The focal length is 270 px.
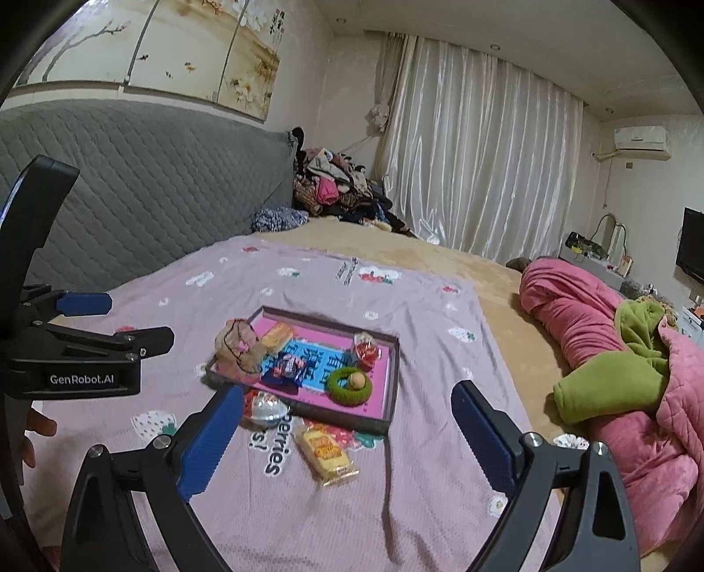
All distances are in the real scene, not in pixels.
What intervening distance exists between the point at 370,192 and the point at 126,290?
201.1 cm

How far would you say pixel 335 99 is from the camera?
2252mm

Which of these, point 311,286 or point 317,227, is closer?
point 311,286

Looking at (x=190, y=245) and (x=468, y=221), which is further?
(x=468, y=221)

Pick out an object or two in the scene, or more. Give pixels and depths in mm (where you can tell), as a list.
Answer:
- shallow pink tray (392, 383): 460 mm
- red-and-clear packet (266, 407)
- yellow snack packet (326, 453): 296 mm

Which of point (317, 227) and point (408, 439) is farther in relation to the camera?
point (317, 227)

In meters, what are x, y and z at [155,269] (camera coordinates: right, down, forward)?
(-0.660, -0.130, 0.738)

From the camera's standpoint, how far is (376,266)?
3.257 ft

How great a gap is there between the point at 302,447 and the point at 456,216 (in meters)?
2.638

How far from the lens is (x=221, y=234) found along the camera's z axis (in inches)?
42.94

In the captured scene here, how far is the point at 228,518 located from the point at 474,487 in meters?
0.310

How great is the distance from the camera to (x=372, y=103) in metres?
2.223

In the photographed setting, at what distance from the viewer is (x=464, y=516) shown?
0.237 m

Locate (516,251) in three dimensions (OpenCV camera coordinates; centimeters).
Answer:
(183.6, -61.6, 252.4)

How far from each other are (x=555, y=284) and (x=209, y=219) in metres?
1.357

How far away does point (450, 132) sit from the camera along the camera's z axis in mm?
2103

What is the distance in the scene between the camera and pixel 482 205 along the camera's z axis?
2372 mm

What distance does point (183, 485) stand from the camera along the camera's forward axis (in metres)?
0.055
